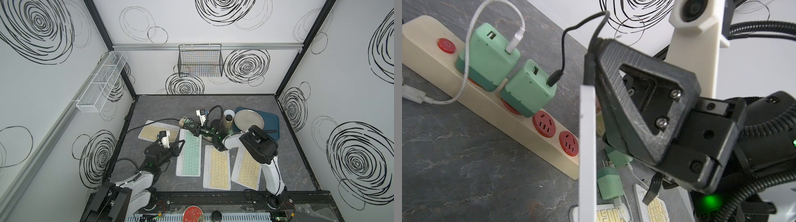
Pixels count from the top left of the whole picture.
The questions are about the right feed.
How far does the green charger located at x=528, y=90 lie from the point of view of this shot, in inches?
7.9 inches
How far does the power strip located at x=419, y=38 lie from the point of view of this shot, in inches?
7.0 inches
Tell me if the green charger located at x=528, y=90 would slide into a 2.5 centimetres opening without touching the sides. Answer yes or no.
No
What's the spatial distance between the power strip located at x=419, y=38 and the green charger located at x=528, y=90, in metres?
0.102 metres
